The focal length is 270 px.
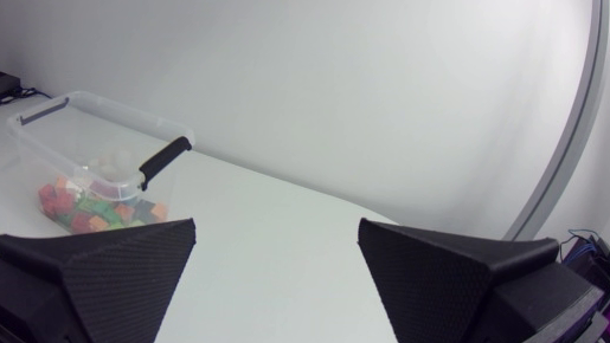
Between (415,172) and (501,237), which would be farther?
(501,237)

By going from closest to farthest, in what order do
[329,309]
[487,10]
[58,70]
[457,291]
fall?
[457,291] → [329,309] → [487,10] → [58,70]

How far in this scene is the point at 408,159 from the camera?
662mm

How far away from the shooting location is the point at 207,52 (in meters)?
0.56

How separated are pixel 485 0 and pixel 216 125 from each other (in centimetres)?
77.2

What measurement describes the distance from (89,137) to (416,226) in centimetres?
85.8

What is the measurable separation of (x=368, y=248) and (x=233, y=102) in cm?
59.1

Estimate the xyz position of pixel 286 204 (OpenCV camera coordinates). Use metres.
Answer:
(-0.042, 0.074, 0.609)

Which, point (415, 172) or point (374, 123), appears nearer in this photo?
point (374, 123)

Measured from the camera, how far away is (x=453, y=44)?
1.710 feet

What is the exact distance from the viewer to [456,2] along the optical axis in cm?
47.2

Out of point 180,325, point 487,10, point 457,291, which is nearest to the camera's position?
point 457,291

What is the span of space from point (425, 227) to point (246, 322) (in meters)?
0.62

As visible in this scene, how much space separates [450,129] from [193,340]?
697 mm

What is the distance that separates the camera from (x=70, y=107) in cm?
34.2

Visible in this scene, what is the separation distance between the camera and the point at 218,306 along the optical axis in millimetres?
332

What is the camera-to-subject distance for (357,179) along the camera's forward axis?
697 millimetres

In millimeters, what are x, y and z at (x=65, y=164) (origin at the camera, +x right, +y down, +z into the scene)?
(-258, -3, 207)

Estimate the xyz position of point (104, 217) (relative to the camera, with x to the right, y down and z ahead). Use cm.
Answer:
(-23.6, 5.9, 25.4)

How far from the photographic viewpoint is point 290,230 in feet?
1.76

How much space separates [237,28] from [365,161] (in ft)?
1.47

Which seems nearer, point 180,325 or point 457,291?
point 457,291

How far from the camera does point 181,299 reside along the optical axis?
318 mm
